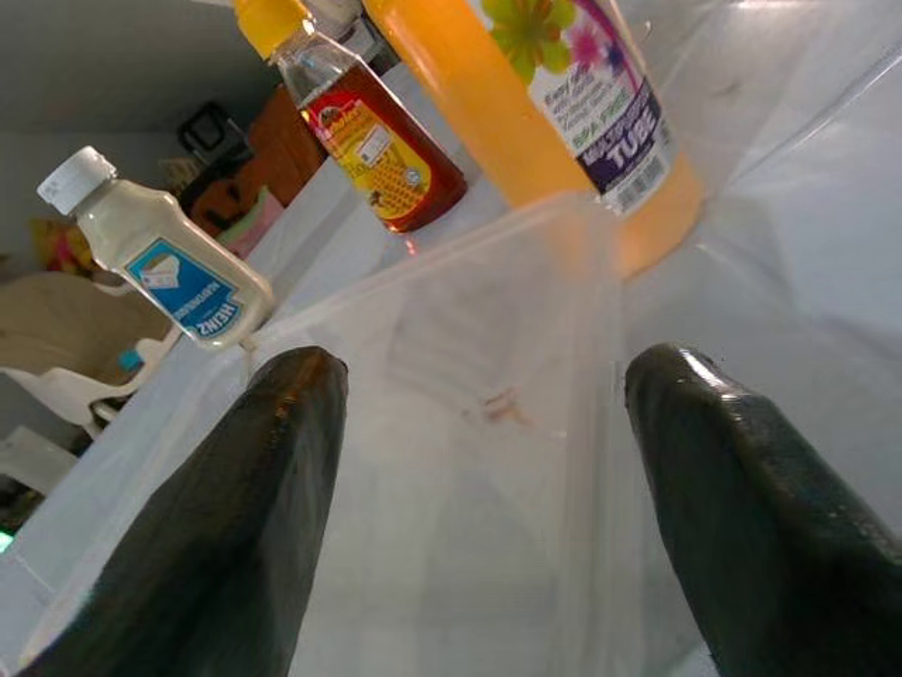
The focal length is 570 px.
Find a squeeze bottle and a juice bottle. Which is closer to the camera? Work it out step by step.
Squeeze bottle: at (409, 182), depth ≈ 30.2 cm
Juice bottle: at (496, 62), depth ≈ 14.6 cm
Compare the depths: 14.6 < 30.2
Closer: juice bottle
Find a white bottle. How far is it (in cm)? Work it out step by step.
Location: (143, 239)
Opposite edges: (128, 279), (185, 216)
Apparent span = √((185 - 128)² + (279 - 216)²) = 85 px
True span ≈ 5.2 cm
Depth = focal length × true span / apparent span = 570 × 5.2 / 85 = 34.9 cm
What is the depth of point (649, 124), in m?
0.158
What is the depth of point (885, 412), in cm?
10.0
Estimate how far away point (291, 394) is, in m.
0.079
